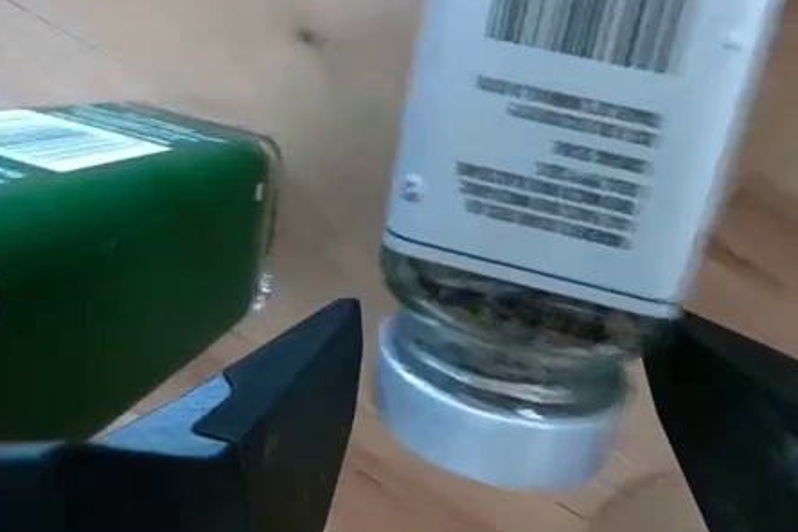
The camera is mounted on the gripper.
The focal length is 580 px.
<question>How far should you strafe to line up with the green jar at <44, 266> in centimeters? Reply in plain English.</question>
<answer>The TCP must translate sideways to align with the green jar at <44, 266>, by 6.0 cm to the left.</answer>
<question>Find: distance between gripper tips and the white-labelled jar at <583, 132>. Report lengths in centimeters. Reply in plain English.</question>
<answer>From the end effector fingertips to the white-labelled jar at <583, 132> it is 4.7 cm.</answer>
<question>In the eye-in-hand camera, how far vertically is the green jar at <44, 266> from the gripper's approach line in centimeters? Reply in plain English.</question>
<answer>The up/down move of the end effector in its own frame that lines it up with the green jar at <44, 266> is 2.6 cm up.</answer>
